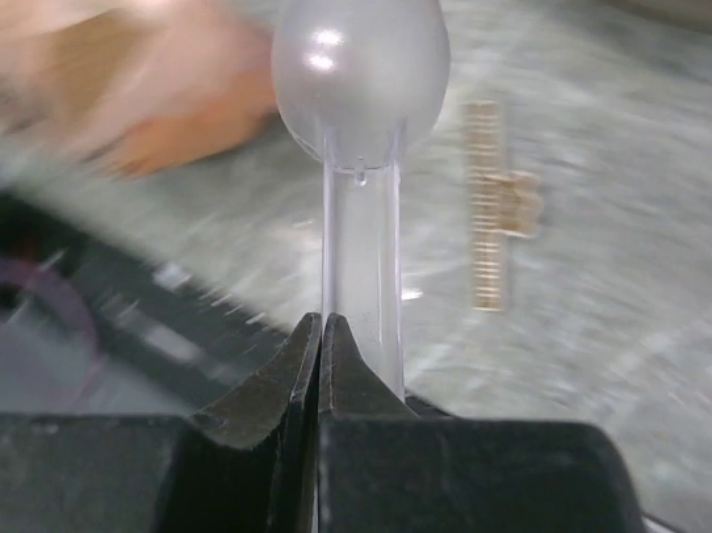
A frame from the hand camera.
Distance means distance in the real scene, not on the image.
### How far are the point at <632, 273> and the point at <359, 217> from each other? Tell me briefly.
Close to 26.7 centimeters.

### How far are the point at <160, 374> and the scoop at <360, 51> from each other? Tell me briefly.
Close to 43.4 centimeters.

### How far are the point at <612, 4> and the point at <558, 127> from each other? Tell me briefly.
Close to 8.3 centimeters.

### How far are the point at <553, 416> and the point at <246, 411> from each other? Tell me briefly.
Close to 34.9 centimeters.

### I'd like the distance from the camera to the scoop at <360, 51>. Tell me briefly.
That's 14.1 centimeters.

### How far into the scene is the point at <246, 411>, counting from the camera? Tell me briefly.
That's 7.8 centimeters.

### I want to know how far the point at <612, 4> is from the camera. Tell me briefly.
The point at <612, 4> sits about 33.2 centimeters away.

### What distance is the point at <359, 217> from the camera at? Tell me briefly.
Its depth is about 15.4 centimeters.

